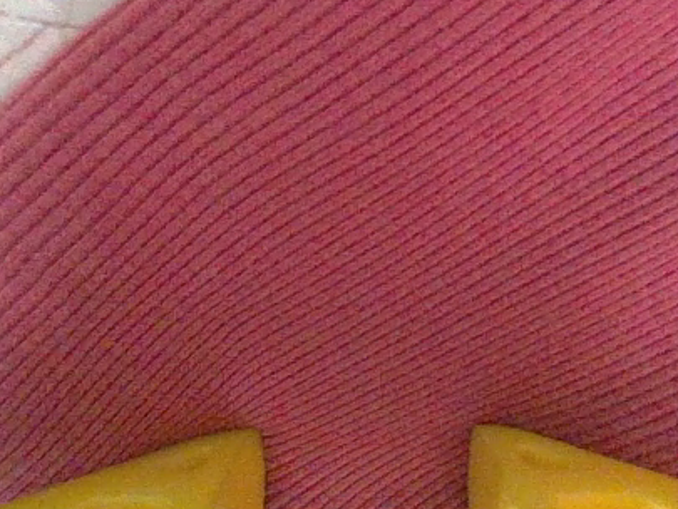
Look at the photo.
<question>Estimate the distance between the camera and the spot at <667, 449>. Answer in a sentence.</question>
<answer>The spot at <667, 449> has a depth from the camera of 82 millimetres.</answer>
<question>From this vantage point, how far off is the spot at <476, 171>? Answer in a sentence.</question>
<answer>The spot at <476, 171> appears at a camera distance of 68 millimetres.</answer>
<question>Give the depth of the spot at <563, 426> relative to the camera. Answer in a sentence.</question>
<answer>The spot at <563, 426> lies at roughly 83 millimetres from the camera.</answer>
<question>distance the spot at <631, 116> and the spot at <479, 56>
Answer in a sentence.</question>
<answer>As the crow flies, the spot at <631, 116> to the spot at <479, 56> is 18 millimetres.</answer>
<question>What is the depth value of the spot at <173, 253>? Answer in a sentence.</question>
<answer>The camera sees the spot at <173, 253> at a depth of 73 millimetres.</answer>
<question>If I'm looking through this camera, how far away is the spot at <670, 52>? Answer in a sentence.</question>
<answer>The depth of the spot at <670, 52> is 62 millimetres.</answer>
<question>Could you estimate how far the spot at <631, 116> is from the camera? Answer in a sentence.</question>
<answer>Measured from the camera, the spot at <631, 116> is 66 millimetres away.</answer>
